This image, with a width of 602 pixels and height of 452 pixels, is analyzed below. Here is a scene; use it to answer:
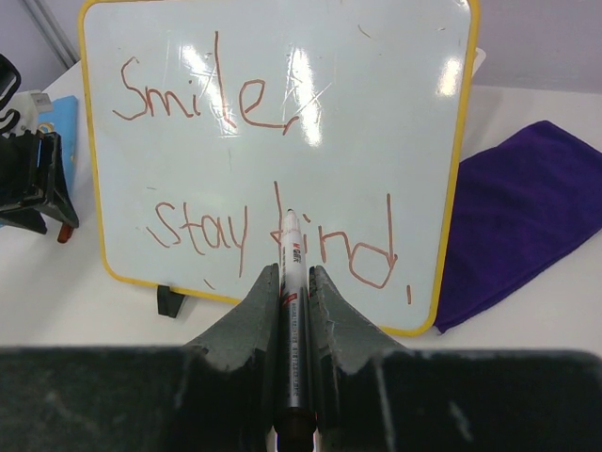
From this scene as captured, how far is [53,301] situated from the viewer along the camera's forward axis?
0.471 metres

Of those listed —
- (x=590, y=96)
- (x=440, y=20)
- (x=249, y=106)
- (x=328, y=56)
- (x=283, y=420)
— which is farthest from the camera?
(x=590, y=96)

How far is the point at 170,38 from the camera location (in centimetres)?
35.0

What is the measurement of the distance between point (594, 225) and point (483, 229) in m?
0.109

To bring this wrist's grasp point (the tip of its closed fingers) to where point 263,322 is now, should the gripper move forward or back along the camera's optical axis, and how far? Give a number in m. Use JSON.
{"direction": "back", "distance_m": 0.057}

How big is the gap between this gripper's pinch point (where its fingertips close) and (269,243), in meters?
0.225

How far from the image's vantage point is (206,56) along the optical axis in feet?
1.131

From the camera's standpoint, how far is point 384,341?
0.082m

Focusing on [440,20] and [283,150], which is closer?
[440,20]

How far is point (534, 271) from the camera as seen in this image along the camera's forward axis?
39.1cm

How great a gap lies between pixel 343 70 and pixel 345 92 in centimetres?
1.7

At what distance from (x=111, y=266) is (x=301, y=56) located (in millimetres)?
295

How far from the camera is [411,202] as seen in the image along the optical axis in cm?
32.6

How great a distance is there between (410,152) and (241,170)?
0.478 ft

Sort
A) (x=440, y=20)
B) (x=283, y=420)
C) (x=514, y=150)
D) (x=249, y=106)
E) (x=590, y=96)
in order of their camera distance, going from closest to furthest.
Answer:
1. (x=283, y=420)
2. (x=440, y=20)
3. (x=249, y=106)
4. (x=514, y=150)
5. (x=590, y=96)

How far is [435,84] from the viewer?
11.72 inches

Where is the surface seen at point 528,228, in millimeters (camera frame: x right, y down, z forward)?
(233, 2, 416)

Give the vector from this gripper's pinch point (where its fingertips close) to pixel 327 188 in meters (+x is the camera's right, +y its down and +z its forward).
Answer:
(0.025, -0.049, 0.194)

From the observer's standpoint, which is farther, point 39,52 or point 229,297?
point 39,52

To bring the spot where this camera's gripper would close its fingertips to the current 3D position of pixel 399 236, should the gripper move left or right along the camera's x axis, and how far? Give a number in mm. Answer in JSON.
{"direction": "right", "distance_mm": 83}

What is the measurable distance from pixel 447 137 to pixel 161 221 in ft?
0.899

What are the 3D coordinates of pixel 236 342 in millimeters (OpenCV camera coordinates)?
(-13, 23, 80)

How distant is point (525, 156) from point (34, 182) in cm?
56.1

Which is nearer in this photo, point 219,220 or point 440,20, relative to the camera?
point 440,20

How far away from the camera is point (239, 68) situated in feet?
1.111

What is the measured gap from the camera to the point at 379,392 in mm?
36

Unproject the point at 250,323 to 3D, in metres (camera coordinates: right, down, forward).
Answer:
(-0.011, 0.022, 0.092)
